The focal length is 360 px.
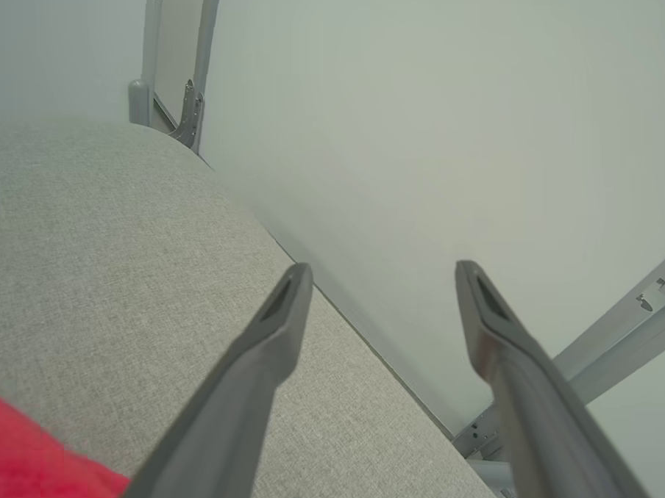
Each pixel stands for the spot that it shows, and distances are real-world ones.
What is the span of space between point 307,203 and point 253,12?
41.0 centimetres

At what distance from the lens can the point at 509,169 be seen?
1.490 ft

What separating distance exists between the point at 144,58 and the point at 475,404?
3.258ft

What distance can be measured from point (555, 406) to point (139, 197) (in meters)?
0.41

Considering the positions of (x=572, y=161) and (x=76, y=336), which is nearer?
(x=76, y=336)

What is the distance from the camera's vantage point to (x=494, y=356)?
0.08 metres

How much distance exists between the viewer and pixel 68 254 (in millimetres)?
300

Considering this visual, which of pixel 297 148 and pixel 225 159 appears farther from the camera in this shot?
pixel 225 159

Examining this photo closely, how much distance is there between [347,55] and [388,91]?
0.11 meters

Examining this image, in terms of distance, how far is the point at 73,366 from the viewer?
23.8cm

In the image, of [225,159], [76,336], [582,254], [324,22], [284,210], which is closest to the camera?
[76,336]

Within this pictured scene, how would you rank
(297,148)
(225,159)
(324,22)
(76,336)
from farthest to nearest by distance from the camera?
(225,159)
(297,148)
(324,22)
(76,336)

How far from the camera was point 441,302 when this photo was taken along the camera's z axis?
57.6 centimetres

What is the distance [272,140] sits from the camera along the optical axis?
0.80 metres

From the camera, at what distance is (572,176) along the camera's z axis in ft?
1.32

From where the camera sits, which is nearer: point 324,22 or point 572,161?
point 572,161

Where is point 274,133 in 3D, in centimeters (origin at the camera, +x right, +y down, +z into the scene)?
(-12.3, -24.9, 79.0)

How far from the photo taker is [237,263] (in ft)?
1.19

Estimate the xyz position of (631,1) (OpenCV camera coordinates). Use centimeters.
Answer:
(30.3, -25.4, 32.5)

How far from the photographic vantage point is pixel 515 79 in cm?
42.5

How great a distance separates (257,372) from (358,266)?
62.5 cm

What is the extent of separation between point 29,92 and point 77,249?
69.2 cm

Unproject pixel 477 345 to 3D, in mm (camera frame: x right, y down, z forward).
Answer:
(34, 23, 83)
